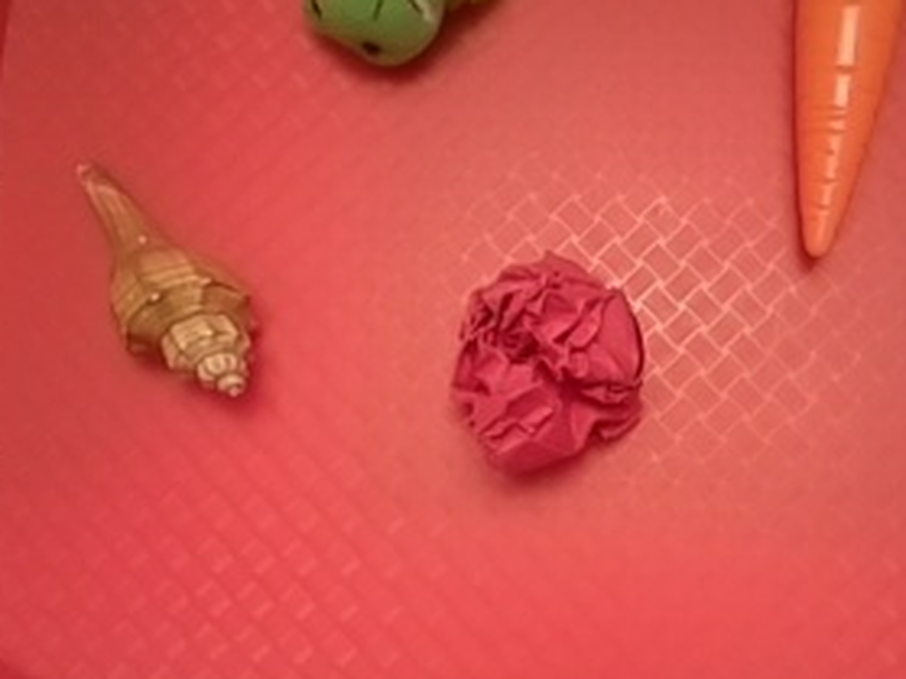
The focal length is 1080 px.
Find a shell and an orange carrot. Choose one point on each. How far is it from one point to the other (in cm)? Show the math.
Shell: pixel (170, 287), depth ≈ 26.3 cm
Orange carrot: pixel (849, 17), depth ≈ 26.5 cm
Offset across the image ≈ 18.2 cm
Depth offset = 26.5 - 26.3 = 0.2 cm
Straight-line distance = sqrt(offset across the image^2 + depth offset^2) = sqrt(18.2^2 + 0.2^2) = 18.2 cm
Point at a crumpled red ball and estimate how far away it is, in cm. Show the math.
Position in the image: (553, 365)
Edge pixels: (503, 274), (590, 448)
Apparent span = sqrt((590 - 503)^2 + (448 - 274)^2) = 195 px
Physical span ≈ 4.6 cm
Distance = focal length * physical span / apparent span = 1080 * 4.6 / 195 = 25.5 cm
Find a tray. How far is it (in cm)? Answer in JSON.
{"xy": [634, 622], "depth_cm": 26.5}
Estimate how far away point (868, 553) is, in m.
0.26
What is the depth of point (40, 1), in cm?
28.8
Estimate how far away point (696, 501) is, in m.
0.27
